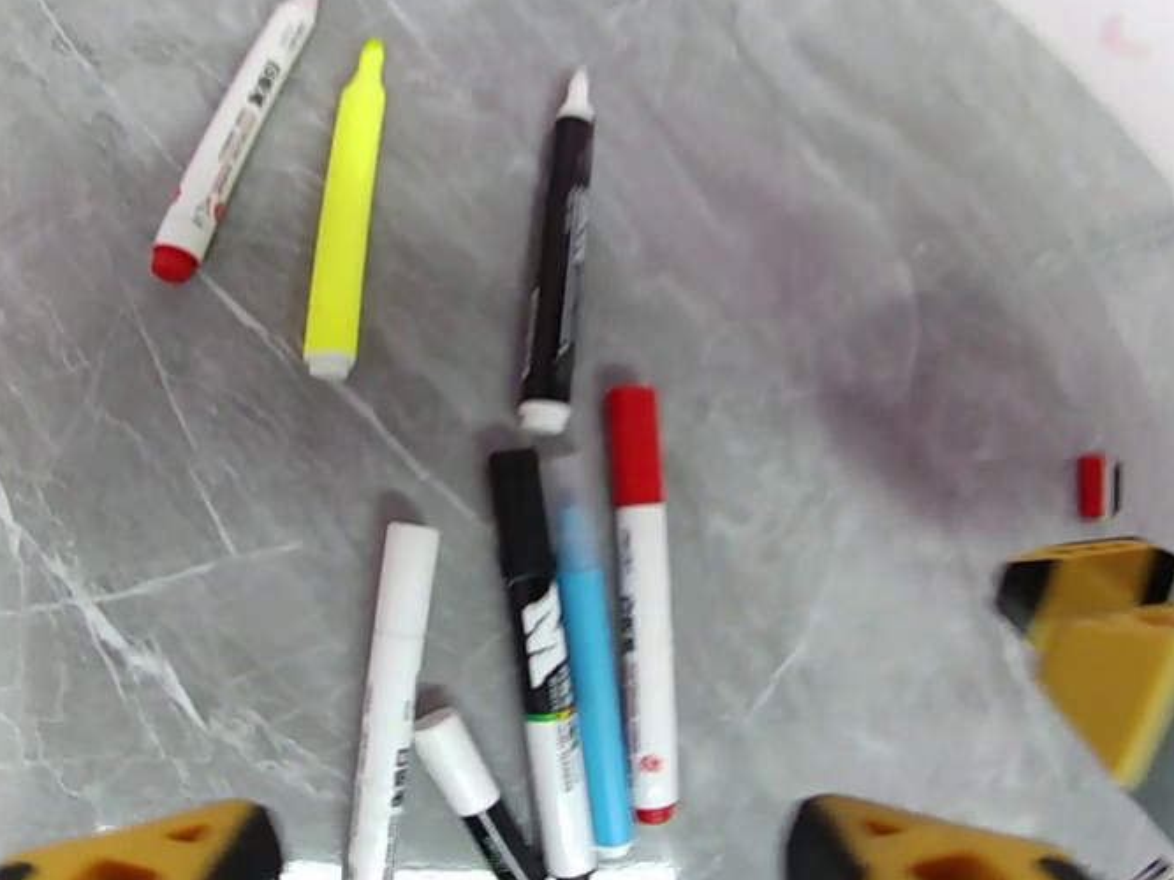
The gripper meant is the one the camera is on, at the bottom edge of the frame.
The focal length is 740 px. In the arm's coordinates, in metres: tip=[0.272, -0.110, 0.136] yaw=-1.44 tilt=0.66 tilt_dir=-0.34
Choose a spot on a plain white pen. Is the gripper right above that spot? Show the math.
Plain white pen: pixel (389, 734)
Where the gripper would land: (407, 690)
Error right in the image ≈ -0.006 m
Error up in the image ≈ -0.012 m
Image right, in the arm's axes = (cos(yaw), sin(yaw)) = (cos(-1.44), sin(-1.44)) = (0.130, -0.991)
Image up, in the arm's axes = (-sin(yaw), cos(yaw)) = (0.991, 0.130)
Move = error right × image right + error up × image up = -0.006 × (0.130, -0.991) + (-0.012) × (0.991, 0.130) = (-0.013, 0.004) m
Goal = tip + move = (0.272, -0.110) + (-0.013, 0.004) = (0.259, -0.106) m
Distance to move = √((-0.013)² + 0.004²) = 0.014 m
Lined up (within 0.02 m)? 0.014 < 0.02, so yes
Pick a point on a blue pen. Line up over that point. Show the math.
Blue pen: pixel (588, 683)
Where the gripper would land: (407, 690)
Error right in the image ≈ 0.056 m
Error up in the image ≈ 0.000 m
Image right, in the arm's axes = (cos(yaw), sin(yaw)) = (cos(-1.44), sin(-1.44)) = (0.130, -0.991)
Image up, in the arm's axes = (-sin(yaw), cos(yaw)) = (0.991, 0.130)
Move = error right × image right + error up × image up = 0.056 × (0.130, -0.991) + 0.000 × (0.991, 0.130) = (0.007, -0.055) m
Goal = tip + move = (0.272, -0.110) + (0.007, -0.055) = (0.279, -0.165) m
Distance to move = √(0.007² + (-0.055)²) = 0.055 m
Lined up to begin with (within 0.02 m)? 0.055 ≥ 0.02, so no
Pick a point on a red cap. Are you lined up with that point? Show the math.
Red cap: pixel (634, 444)
Where the gripper would land: (407, 690)
Error right in the image ≈ 0.071 m
Error up in the image ≈ 0.073 m
Image right, in the arm's axes = (cos(yaw), sin(yaw)) = (cos(-1.44), sin(-1.44)) = (0.130, -0.991)
Image up, in the arm's axes = (-sin(yaw), cos(yaw)) = (0.991, 0.130)
Move = error right × image right + error up × image up = 0.071 × (0.130, -0.991) + 0.073 × (0.991, 0.130) = (0.082, -0.061) m
Goal = tip + move = (0.272, -0.110) + (0.082, -0.061) = (0.354, -0.171) m
Distance to move = √(0.082² + (-0.061)²) = 0.102 m
Lined up (within 0.02 m)? 0.102 ≥ 0.02, so no
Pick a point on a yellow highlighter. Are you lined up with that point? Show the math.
Yellow highlighter: pixel (344, 206)
Where the gripper would land: (407, 690)
Error right in the image ≈ -0.024 m
Error up in the image ≈ 0.140 m
Image right, in the arm's axes = (cos(yaw), sin(yaw)) = (cos(-1.44), sin(-1.44)) = (0.130, -0.991)
Image up, in the arm's axes = (-sin(yaw), cos(yaw)) = (0.991, 0.130)
Move = error right × image right + error up × image up = -0.024 × (0.130, -0.991) + 0.140 × (0.991, 0.130) = (0.136, 0.042) m
Goal = tip + move = (0.272, -0.110) + (0.136, 0.042) = (0.408, -0.068) m
Distance to move = √(0.136² + 0.042²) = 0.142 m
Lined up (within 0.02 m)? 0.142 ≥ 0.02, so no
